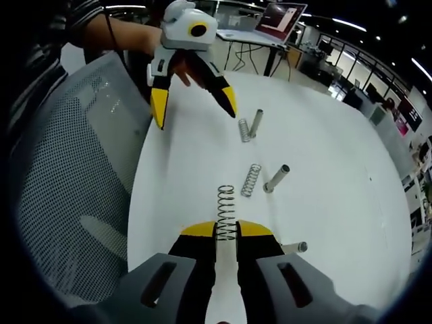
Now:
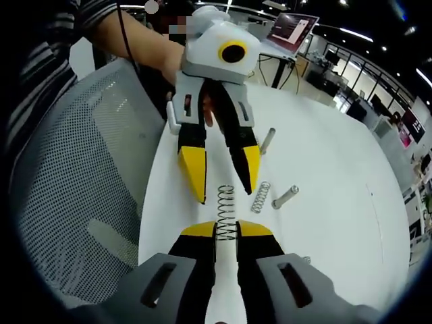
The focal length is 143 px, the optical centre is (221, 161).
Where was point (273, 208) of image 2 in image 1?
[265, 192]
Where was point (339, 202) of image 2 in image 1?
[335, 185]
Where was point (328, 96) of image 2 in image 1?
[323, 87]
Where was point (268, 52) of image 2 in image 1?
[257, 40]
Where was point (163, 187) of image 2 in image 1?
[152, 175]
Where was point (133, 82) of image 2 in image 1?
[121, 75]
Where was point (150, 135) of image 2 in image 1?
[139, 125]
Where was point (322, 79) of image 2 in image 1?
[316, 70]
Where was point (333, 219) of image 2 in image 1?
[329, 202]
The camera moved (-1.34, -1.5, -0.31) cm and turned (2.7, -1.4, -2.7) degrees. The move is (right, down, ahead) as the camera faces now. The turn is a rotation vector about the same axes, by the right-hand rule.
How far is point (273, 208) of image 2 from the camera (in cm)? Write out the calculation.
Match in image 1: (265, 192)
Lens distortion: too large to triangulate
Depth by eye ≈ 20.3 cm
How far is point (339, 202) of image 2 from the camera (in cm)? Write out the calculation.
Match in image 1: (335, 185)
Lens distortion: too large to triangulate
Depth by eye ≈ 22.1 cm
